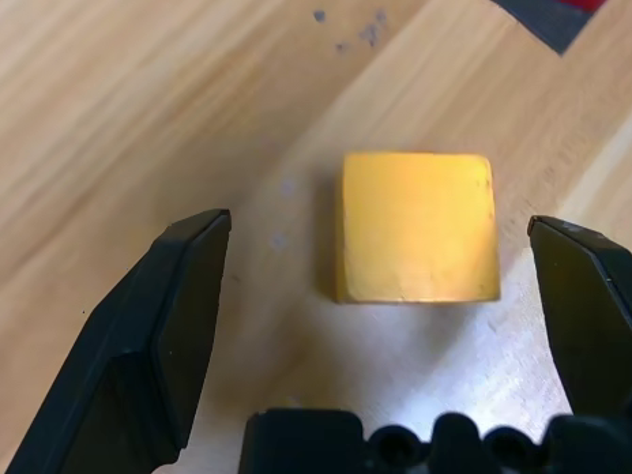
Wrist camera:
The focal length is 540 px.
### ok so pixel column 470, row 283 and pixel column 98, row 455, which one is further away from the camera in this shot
pixel column 470, row 283

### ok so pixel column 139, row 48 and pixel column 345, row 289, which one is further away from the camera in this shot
pixel column 139, row 48

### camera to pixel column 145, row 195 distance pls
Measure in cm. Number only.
17.4

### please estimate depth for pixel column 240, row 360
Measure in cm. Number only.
16.3

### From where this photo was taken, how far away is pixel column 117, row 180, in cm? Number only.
17.4

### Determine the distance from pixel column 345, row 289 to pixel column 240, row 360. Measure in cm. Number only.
4.8

